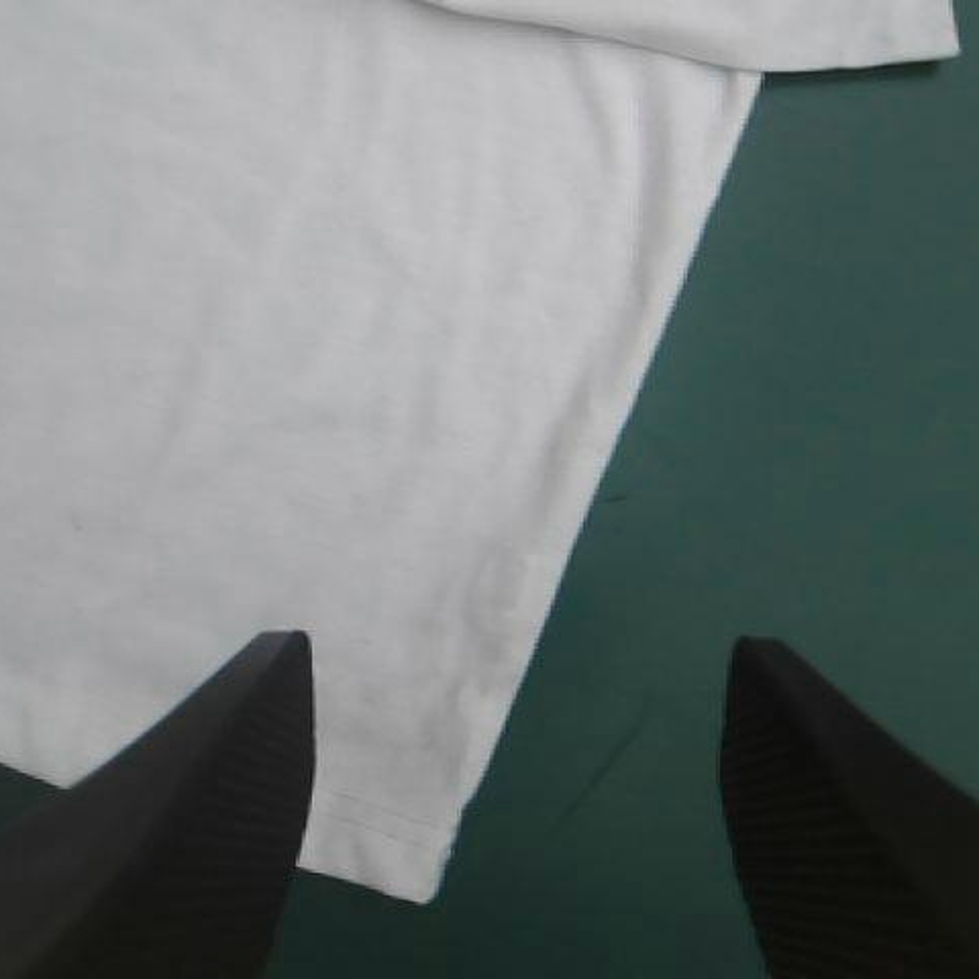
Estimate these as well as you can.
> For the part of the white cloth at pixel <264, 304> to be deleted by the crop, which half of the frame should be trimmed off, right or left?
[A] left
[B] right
A
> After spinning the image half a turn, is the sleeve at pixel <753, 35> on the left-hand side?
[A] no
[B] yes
B
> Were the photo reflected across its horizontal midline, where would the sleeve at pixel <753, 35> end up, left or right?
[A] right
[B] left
A
